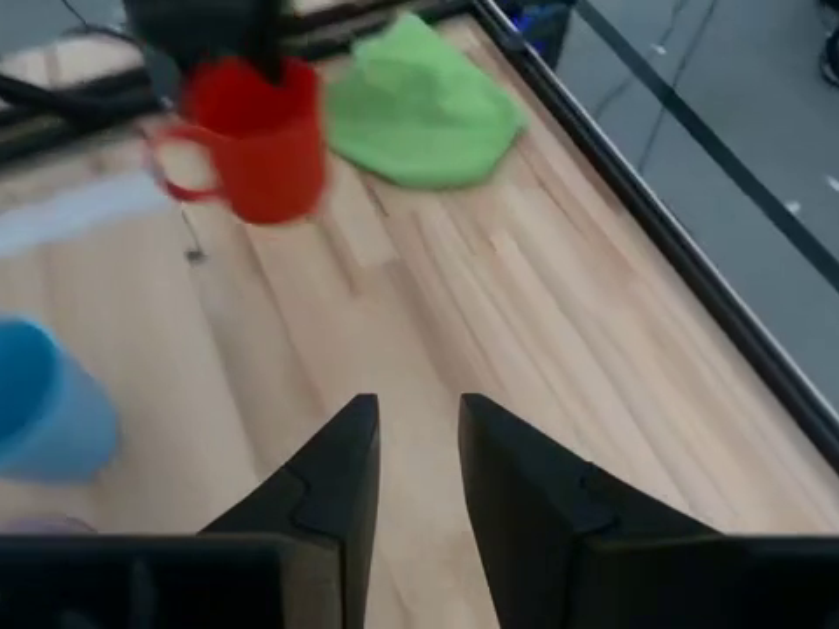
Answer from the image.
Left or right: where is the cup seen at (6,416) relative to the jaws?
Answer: Left.
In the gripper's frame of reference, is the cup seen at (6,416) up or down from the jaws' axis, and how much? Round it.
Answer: Down by 12 cm.
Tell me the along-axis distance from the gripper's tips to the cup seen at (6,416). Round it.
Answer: 20 cm.
